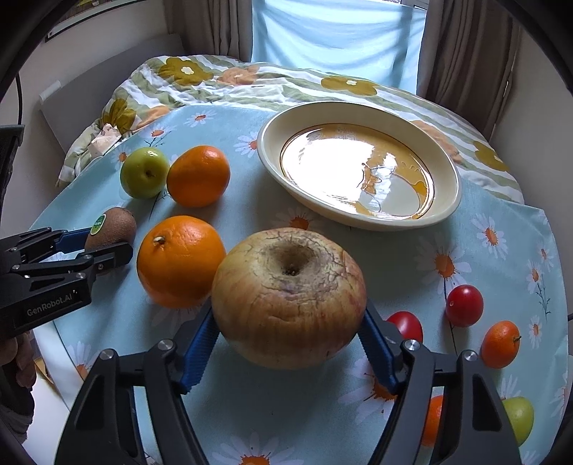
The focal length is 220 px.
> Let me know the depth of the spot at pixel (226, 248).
Its depth is about 6.3 in.
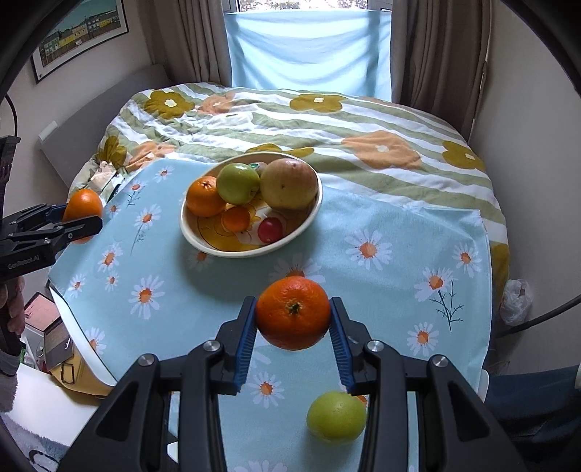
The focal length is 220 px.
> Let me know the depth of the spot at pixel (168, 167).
Its depth is about 16.3 in.
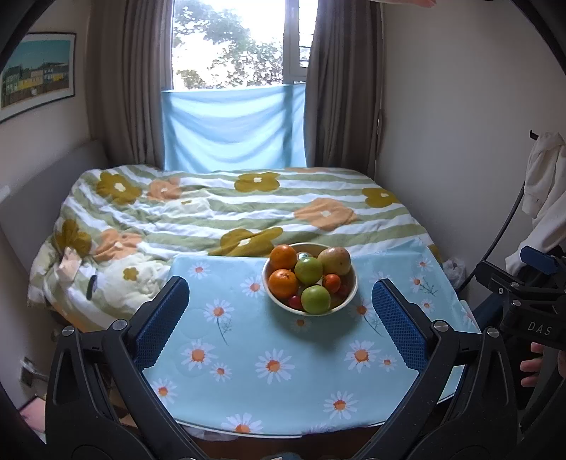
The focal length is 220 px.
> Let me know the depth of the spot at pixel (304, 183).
Its depth is about 48.9 in.
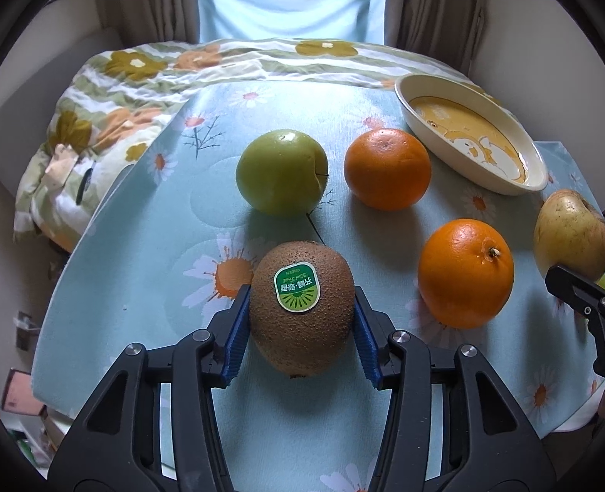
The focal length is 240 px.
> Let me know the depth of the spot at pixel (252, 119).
Its depth is about 8.1 in.
